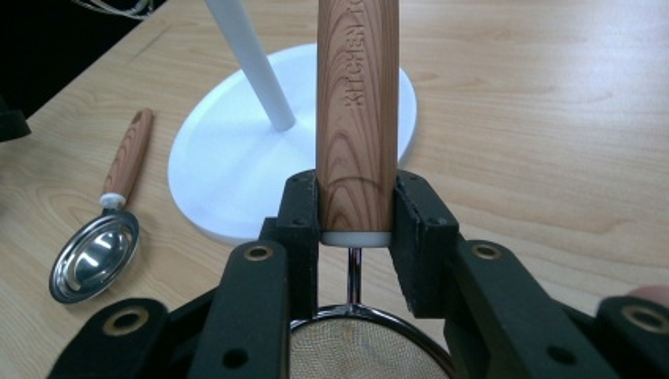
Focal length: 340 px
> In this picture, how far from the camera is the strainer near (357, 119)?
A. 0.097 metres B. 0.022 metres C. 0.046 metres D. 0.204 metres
A. 0.097 metres
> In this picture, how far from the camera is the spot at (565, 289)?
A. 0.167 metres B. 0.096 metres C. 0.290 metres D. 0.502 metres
A. 0.167 metres
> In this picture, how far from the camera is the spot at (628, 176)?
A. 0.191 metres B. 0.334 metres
A. 0.191 metres
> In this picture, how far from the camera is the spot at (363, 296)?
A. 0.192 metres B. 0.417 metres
A. 0.192 metres
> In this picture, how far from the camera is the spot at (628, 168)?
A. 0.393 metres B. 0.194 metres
B. 0.194 metres
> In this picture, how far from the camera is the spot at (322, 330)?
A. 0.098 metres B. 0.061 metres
A. 0.098 metres
